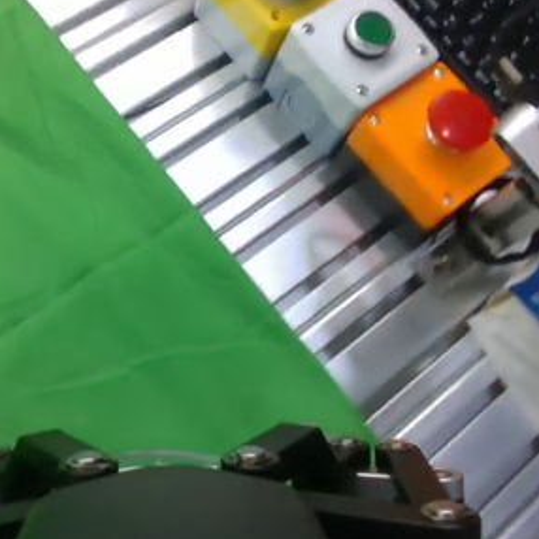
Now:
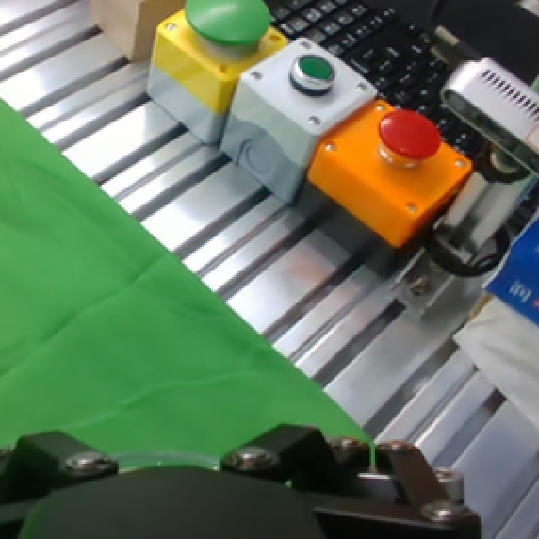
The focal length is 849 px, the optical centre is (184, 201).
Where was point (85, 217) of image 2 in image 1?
[113, 161]
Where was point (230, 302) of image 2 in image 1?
[248, 265]
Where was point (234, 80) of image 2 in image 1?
[284, 29]
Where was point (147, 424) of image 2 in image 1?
[152, 388]
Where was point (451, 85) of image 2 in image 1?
[503, 128]
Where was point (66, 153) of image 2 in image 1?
[100, 84]
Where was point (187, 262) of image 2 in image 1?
[211, 218]
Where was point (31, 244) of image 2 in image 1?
[56, 186]
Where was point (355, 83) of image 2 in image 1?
[414, 45]
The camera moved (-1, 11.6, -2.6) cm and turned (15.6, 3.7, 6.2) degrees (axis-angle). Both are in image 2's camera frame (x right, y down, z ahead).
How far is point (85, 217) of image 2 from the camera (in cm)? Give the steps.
Same point in image 1: (113, 161)
Lens distortion: small
Without the rotation = (113, 161) rotated by (-15.6, -3.7, -6.2) degrees = (63, 407)
Disparity in y = 407 - 217 = 190 px
Pixels from centre = 407 - 201 = 206 px
Depth = (focal length · move down - pixels from centre · move ahead) / disparity = (849 · 11.6 - 206 · (-2.6)) / 190 = (9848.4 - (-535.6)) / 190 = 10384 / 190 = 54.7 cm
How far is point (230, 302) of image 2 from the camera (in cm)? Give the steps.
Same point in image 1: (248, 265)
Lens distortion: small
Without the rotation = (248, 265) rotated by (-15.6, -3.7, -6.2) degrees = (215, 503)
Disparity in y = 503 - 302 = 201 px
Pixels from centre = 503 - 201 = 302 px
Depth = (focal length · move down - pixels from centre · move ahead) / disparity = (849 · 11.6 - 302 · (-2.6)) / 201 = (9848.4 - (-785.2)) / 201 = 10633.6 / 201 = 52.9 cm
